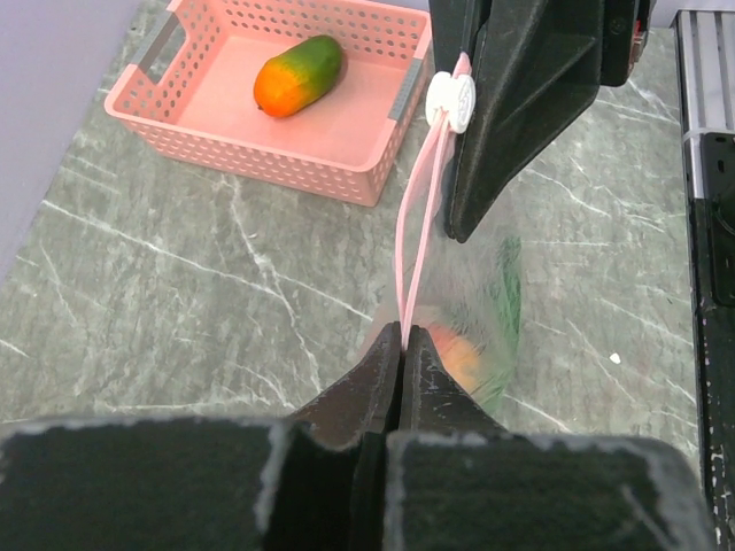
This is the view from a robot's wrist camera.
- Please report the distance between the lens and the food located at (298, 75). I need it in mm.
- roughly 538 millimetres
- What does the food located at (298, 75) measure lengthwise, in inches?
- roughly 4.5 inches
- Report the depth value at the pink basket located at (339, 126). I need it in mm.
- roughly 569 millimetres
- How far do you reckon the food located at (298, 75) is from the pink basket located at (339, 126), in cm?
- roughly 6.9 centimetres
